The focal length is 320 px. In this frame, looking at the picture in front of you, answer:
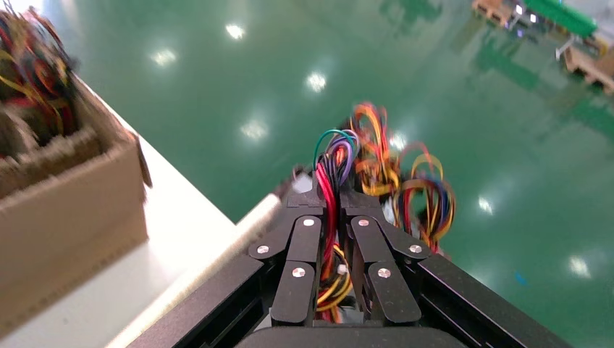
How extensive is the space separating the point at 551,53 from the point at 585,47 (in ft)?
1.242

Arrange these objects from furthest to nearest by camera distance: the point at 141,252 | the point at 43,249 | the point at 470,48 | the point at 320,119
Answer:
the point at 470,48 → the point at 320,119 → the point at 141,252 → the point at 43,249

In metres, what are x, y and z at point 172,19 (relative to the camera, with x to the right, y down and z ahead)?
(-0.997, -1.155, 2.287)

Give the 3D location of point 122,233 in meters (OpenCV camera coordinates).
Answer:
(-0.298, 0.090, 0.502)

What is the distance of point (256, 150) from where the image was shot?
1.807 meters

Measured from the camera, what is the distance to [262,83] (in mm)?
2193

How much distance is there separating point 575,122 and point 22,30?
348.8 cm

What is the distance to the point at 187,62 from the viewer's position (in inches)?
81.05

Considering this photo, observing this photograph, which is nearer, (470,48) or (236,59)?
(236,59)

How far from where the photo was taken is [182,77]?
1962 millimetres

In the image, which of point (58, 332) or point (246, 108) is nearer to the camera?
point (58, 332)

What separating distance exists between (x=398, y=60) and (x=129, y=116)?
2.108 m

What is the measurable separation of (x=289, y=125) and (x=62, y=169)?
1654mm

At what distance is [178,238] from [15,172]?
11.35 inches

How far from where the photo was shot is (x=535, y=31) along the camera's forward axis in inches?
123.73

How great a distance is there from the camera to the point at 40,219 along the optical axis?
0.351m

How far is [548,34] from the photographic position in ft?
10.391

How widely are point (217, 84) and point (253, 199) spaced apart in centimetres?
87.9

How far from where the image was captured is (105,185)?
39.8 cm

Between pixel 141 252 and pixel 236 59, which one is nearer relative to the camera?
pixel 141 252

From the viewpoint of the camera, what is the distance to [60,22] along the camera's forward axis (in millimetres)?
1897

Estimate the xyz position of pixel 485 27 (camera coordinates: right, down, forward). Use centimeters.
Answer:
(171.4, -146.2, 304.3)

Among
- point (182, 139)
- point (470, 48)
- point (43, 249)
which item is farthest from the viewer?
point (470, 48)
